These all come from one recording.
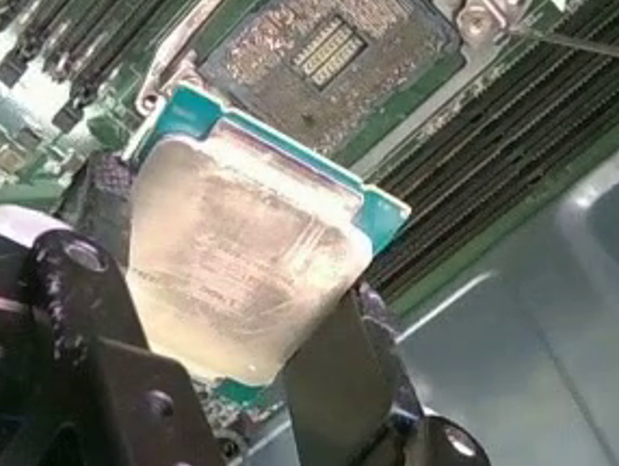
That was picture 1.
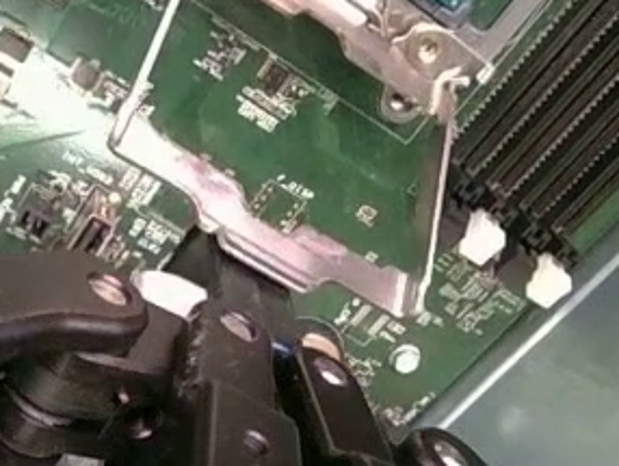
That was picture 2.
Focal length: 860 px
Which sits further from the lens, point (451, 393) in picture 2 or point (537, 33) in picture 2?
point (451, 393) in picture 2
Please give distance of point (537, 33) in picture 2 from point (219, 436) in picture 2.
133 mm
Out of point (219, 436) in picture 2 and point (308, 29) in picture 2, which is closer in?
point (219, 436) in picture 2
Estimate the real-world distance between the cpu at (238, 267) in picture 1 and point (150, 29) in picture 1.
129 mm
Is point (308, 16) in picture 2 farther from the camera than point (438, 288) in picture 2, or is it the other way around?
point (438, 288) in picture 2
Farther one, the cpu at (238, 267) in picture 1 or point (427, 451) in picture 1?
the cpu at (238, 267) in picture 1
